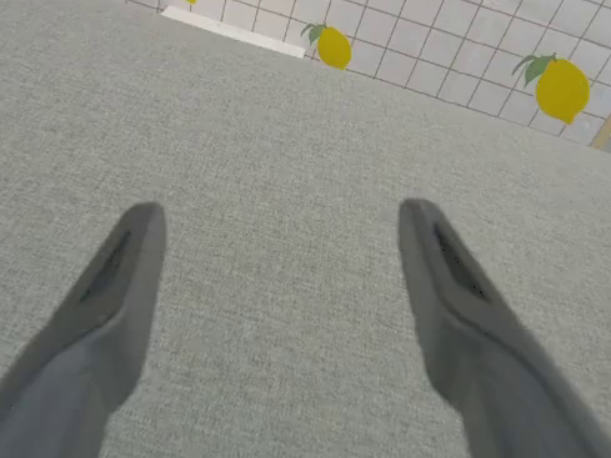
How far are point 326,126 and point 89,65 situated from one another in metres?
0.13

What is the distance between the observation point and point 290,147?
0.31 m

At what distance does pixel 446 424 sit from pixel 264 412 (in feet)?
0.20

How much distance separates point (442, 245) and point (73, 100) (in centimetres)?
24.2

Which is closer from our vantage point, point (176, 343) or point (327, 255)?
point (176, 343)

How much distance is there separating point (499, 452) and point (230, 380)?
0.14 m

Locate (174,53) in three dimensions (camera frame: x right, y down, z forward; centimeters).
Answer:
(-7.9, -10.6, 35.7)

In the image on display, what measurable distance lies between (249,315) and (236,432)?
0.04 m

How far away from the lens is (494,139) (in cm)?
39.1

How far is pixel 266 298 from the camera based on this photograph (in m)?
0.23

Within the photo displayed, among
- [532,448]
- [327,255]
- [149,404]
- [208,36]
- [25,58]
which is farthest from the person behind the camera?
[208,36]

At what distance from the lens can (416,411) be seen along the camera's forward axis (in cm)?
21.3

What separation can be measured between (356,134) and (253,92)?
0.206 ft

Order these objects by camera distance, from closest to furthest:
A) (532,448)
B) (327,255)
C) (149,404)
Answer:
(532,448) → (149,404) → (327,255)

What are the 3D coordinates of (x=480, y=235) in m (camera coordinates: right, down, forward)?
(0.081, 0.002, 0.297)

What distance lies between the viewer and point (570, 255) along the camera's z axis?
1.002 ft

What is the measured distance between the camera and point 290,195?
0.28 meters

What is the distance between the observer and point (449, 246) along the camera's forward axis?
0.10 metres

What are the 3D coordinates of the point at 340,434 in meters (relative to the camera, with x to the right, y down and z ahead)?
(0.010, 0.064, 0.199)

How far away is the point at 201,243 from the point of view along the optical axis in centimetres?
24.1

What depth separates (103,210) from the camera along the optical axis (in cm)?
24.0

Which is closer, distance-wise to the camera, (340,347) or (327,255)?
(340,347)

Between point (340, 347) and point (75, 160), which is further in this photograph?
point (75, 160)
